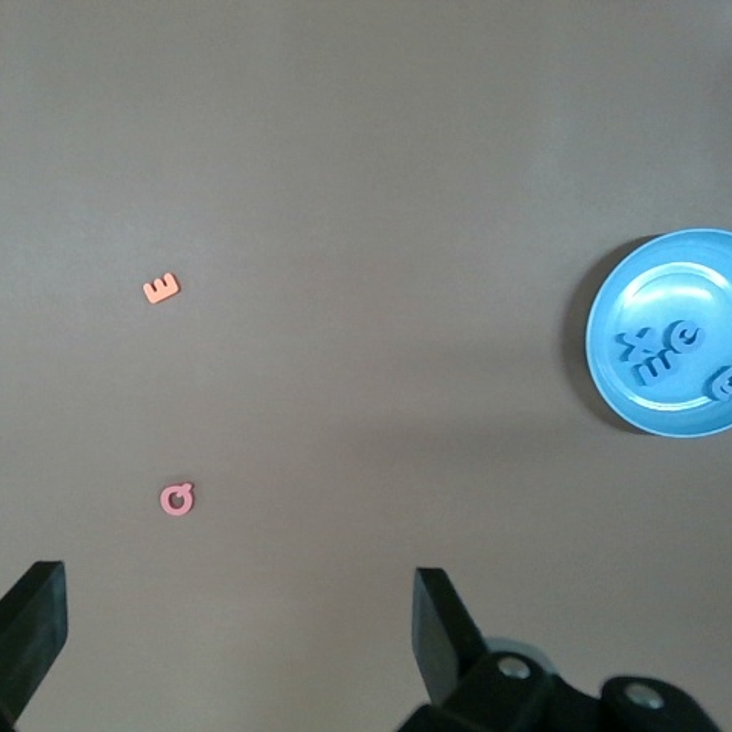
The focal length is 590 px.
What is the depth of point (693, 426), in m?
0.568
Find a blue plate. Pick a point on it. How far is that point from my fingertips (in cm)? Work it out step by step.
Where the fingertips would meet: at (240, 596), depth: about 16.4 cm
Blue plate: at (676, 334), depth: about 56.6 cm
Forward = object depth - fingertip depth = 56.6 - 16.4 = 40.2 cm
Right of the fingertips: about 39.5 cm
Down from the fingertips: about -9.9 cm
Total distance = sqrt(forward^2 + right^2 + down^2) = sqrt(40.2^2 + 39.5^2 + (-9.9)^2) = 57.2 cm
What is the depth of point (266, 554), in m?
0.623
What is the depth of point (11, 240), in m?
0.593
